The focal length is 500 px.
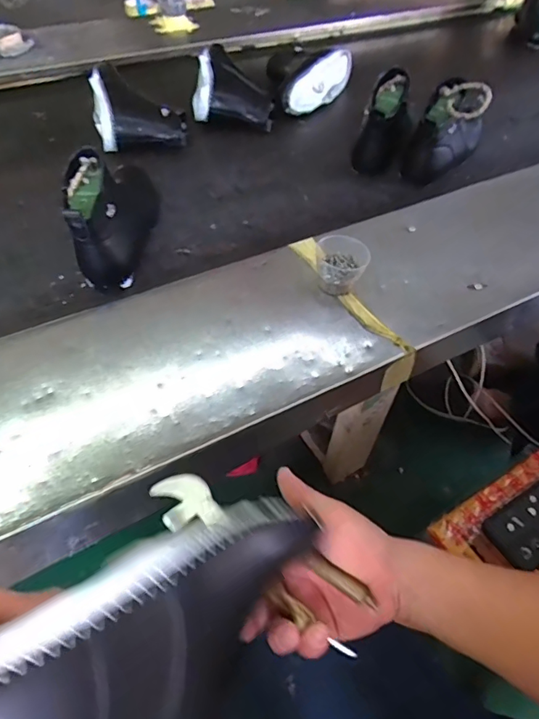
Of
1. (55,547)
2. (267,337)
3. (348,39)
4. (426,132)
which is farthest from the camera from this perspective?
(348,39)

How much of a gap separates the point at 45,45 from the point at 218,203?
611 millimetres

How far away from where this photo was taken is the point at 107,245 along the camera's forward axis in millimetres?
618

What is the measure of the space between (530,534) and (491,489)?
8.1cm

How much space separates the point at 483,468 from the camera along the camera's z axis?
4.132 feet

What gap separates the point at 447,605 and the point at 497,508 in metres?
0.407

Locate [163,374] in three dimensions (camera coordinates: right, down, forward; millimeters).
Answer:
(-112, 16, 525)

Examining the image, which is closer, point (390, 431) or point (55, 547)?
point (55, 547)

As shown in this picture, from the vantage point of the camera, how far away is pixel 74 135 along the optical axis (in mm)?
884

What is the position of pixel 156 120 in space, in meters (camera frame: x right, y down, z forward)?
(-0.190, -0.404, 0.838)

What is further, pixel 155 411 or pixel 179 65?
pixel 179 65

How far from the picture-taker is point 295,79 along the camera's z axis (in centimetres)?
94.6

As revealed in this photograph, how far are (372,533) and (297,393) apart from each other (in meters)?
0.174

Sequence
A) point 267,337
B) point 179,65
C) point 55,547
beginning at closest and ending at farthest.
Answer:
point 55,547, point 267,337, point 179,65

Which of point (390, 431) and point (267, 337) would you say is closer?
point (267, 337)

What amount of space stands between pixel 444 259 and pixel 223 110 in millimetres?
518

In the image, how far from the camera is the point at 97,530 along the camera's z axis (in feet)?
1.463

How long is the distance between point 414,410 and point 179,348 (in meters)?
0.881

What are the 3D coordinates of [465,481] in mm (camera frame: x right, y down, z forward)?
(497, 310, 1254)

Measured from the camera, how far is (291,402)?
1.681 ft

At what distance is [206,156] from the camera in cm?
87.5

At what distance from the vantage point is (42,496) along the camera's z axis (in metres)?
0.435

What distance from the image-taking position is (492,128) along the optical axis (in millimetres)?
1018
